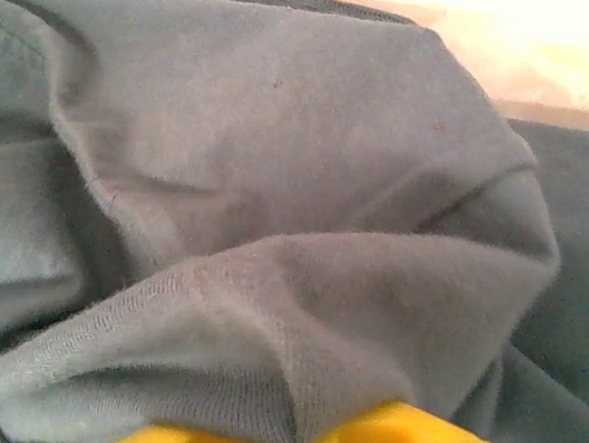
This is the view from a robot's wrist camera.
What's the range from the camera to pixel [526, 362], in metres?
Approximately 0.138 m.

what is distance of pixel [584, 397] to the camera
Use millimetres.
Approximately 139 mm.

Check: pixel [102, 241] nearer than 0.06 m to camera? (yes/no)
No.

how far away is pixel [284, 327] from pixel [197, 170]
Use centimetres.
Approximately 7.1 cm.

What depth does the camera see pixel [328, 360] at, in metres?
Approximately 0.075 m.

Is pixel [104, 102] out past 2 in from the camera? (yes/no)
Yes.

